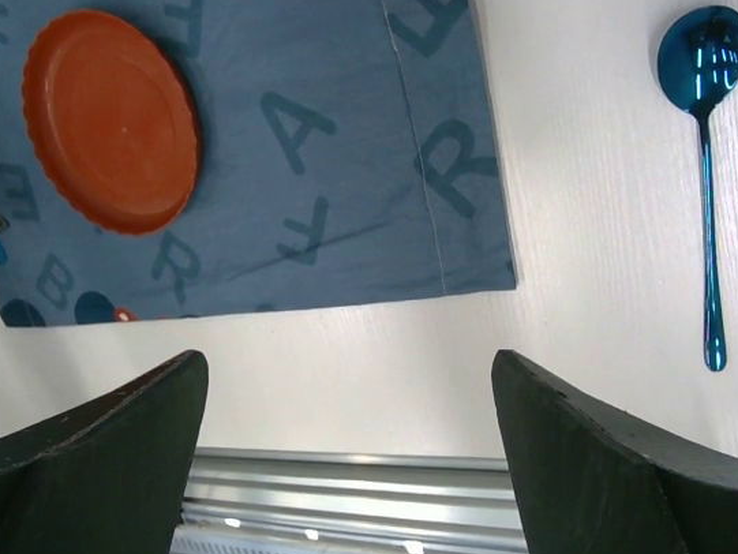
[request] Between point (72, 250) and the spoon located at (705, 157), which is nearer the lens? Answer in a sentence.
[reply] Checking the spoon located at (705, 157) against point (72, 250), the one with less depth is the spoon located at (705, 157).
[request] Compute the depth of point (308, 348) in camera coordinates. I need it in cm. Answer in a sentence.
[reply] In this image, the depth of point (308, 348) is roughly 45.3 cm.
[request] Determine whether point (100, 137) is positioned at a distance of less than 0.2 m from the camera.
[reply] No
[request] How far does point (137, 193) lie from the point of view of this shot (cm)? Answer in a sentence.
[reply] In this image, the depth of point (137, 193) is roughly 45.6 cm.
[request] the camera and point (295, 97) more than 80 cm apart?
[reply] No
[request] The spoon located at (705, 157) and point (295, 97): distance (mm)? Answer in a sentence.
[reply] A straight line from the spoon located at (705, 157) to point (295, 97) would be 256 mm long.
